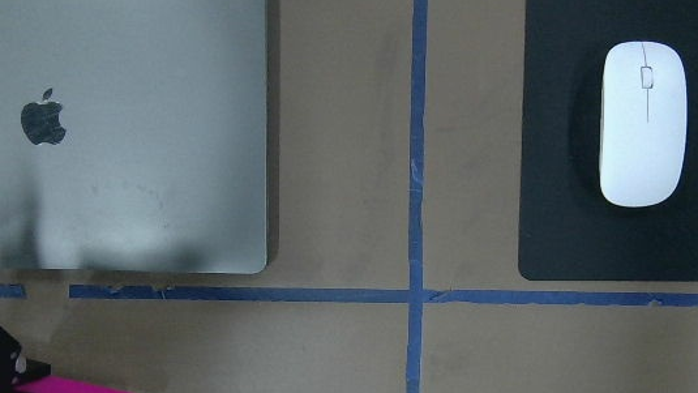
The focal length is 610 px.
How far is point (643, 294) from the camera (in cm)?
44.9
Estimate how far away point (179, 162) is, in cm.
42.1
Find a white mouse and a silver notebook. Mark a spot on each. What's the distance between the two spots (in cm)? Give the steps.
White mouse: pixel (645, 84), depth ≈ 40.5 cm
Silver notebook: pixel (135, 68), depth ≈ 41.2 cm
Offset across the image ≈ 34.4 cm
Depth offset = 41.2 − 40.5 = 0.7 cm
Total distance = √(offset across the image² + depth offset²) = √(34.4² + 0.7²) = 34.4 cm
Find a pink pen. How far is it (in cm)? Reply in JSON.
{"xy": [56, 388], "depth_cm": 41.4}
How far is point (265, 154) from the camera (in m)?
0.422
